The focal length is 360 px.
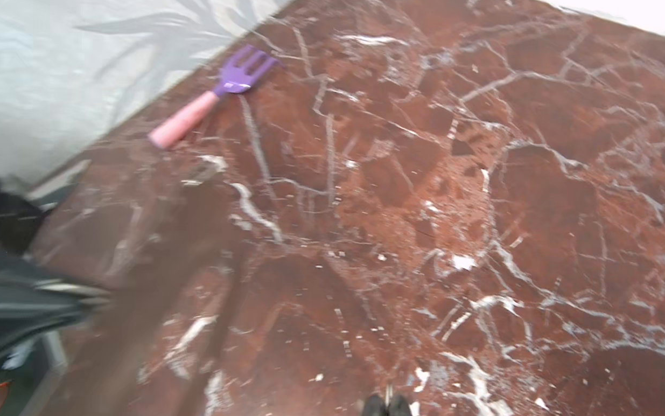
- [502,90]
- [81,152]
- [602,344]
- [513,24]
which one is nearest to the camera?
[602,344]

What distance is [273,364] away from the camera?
338 mm

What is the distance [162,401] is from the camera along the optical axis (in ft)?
1.16

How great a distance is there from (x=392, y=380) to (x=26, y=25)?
2.138 feet

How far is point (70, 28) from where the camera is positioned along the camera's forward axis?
59.0 cm

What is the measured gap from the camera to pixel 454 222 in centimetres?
35.0

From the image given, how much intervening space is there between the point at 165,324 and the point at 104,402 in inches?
3.03

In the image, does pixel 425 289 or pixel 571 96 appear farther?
pixel 571 96

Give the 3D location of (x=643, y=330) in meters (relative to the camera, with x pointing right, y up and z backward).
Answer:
(0.240, -0.088, -0.251)

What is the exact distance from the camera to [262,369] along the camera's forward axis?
33.8cm

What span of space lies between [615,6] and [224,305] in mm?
599

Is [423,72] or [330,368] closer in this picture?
[330,368]

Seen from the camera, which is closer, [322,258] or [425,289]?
[425,289]

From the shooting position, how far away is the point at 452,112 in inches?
16.69

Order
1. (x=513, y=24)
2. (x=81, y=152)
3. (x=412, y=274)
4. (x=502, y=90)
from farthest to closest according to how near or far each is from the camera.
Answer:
1. (x=81, y=152)
2. (x=513, y=24)
3. (x=502, y=90)
4. (x=412, y=274)

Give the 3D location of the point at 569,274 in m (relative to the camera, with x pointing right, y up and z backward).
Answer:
(0.205, -0.054, -0.289)

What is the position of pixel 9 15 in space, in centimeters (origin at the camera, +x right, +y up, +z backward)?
(-42.5, 24.2, -54.9)

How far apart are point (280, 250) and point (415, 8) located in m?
0.42

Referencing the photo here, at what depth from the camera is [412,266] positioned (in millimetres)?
341

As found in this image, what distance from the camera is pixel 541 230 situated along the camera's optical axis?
0.32m

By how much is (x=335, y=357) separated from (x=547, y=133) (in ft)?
1.01

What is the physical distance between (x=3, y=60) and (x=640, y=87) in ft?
2.69

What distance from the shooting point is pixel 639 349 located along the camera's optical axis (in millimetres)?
246
